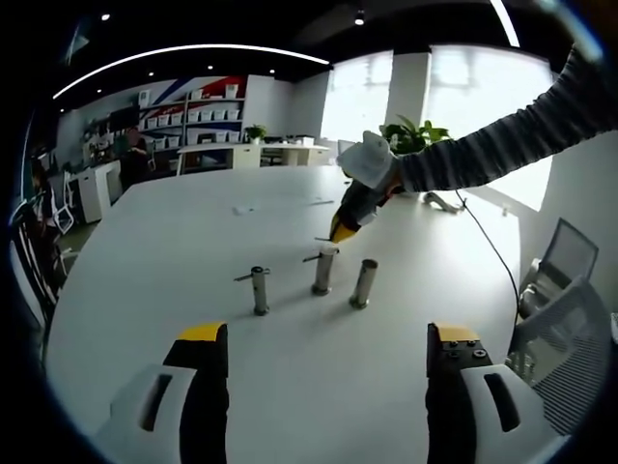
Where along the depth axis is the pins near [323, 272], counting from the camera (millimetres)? 255
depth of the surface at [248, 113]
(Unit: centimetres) 429.3
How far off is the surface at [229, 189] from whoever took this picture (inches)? 25.0
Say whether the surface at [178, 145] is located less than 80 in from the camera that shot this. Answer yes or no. no
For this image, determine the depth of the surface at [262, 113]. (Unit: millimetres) 4478
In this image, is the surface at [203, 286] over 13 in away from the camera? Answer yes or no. no
